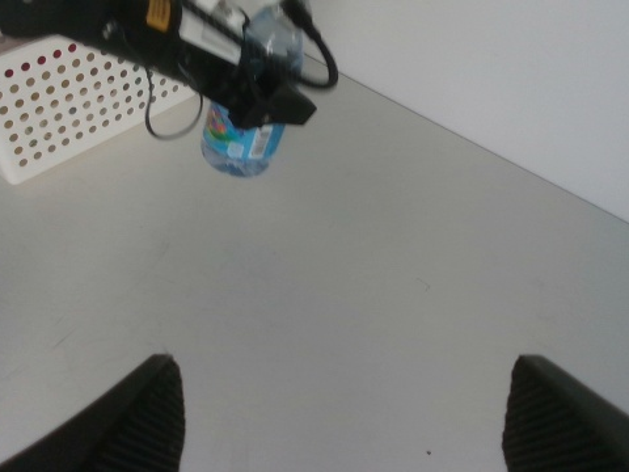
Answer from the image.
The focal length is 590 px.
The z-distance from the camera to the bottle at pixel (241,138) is 46.1 cm.
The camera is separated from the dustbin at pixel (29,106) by 54.2 cm.
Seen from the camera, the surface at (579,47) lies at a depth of 55.2 cm.
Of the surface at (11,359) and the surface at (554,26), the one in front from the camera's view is the surface at (11,359).
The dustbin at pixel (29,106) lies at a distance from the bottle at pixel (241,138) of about 22.3 cm.
